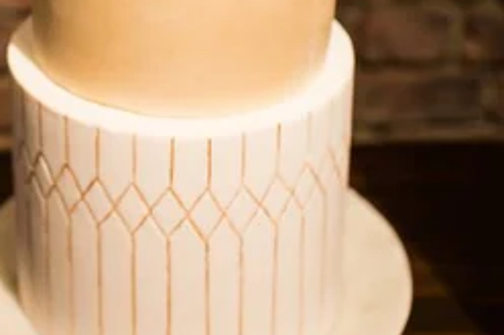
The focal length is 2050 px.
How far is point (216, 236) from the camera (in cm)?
131.9
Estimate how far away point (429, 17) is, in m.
1.837
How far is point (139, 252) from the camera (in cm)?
132.7
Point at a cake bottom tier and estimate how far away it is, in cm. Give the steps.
Pixel: (179, 228)
Opposite edges: (17, 232), (342, 228)
Apparent size = sqrt((342 - 17)**2 + (232 - 228)**2) = 325 px
True size ~ 21.2 cm
Depth = focal length * true size / apparent size = 2050 * 21.2 / 325 = 133.7 cm
